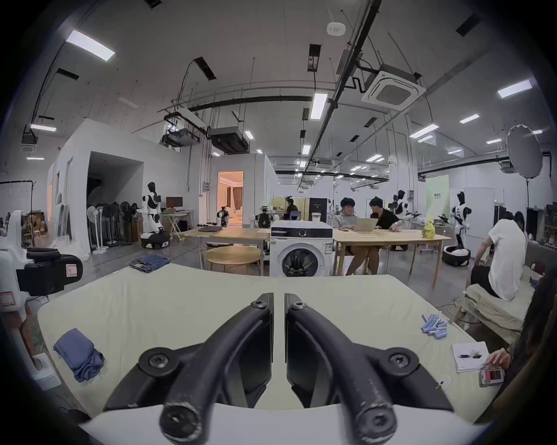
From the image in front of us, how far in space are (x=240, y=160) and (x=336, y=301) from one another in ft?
21.05

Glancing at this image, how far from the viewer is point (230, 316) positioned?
0.62 meters

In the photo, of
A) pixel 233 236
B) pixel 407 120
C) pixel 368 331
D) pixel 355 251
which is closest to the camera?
pixel 368 331

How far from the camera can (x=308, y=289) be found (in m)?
0.89

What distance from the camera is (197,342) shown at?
1.402 ft

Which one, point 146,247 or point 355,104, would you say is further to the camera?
point 355,104

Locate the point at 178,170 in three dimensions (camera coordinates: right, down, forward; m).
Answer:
(-3.742, -1.960, 5.268)

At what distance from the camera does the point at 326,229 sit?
1.47 metres

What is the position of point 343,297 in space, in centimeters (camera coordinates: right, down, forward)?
(34.4, 40.2, 78.2)

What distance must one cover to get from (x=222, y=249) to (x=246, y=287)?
4.463 feet

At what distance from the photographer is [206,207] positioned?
20.501 feet

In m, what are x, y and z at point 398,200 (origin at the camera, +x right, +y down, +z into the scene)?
(3.056, -0.572, 3.485)

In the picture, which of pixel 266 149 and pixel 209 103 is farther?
pixel 266 149

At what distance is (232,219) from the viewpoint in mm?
6655

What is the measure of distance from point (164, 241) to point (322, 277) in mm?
3649

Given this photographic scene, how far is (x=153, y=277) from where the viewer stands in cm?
82.1

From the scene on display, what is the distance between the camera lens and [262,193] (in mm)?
6359

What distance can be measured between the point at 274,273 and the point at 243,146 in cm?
548.8

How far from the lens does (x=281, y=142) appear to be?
744.1 cm

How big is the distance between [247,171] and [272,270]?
544.5cm

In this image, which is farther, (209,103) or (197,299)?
(209,103)

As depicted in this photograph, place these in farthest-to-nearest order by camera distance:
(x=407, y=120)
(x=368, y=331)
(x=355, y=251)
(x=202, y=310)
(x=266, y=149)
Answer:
(x=266, y=149)
(x=407, y=120)
(x=355, y=251)
(x=202, y=310)
(x=368, y=331)

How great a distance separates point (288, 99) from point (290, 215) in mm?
3960
